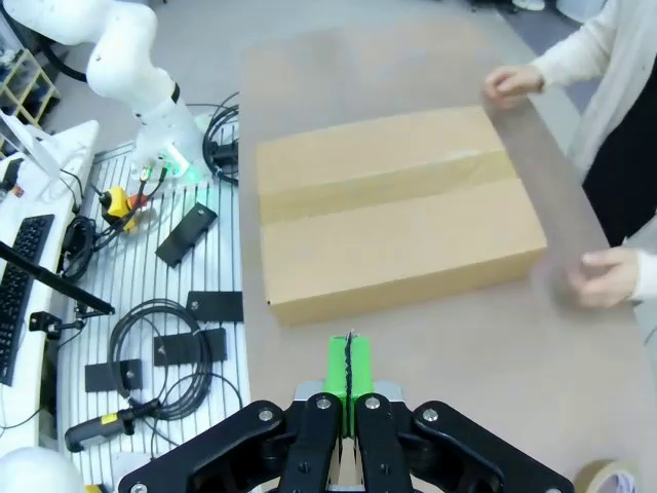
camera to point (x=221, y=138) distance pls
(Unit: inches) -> 33.8in.
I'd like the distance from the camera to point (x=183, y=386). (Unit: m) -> 0.623m.
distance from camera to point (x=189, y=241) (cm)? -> 74.6cm.
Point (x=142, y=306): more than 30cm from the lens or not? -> Yes.
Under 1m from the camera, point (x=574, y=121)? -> No.
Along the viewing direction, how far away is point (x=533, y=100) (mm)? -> 1783mm.
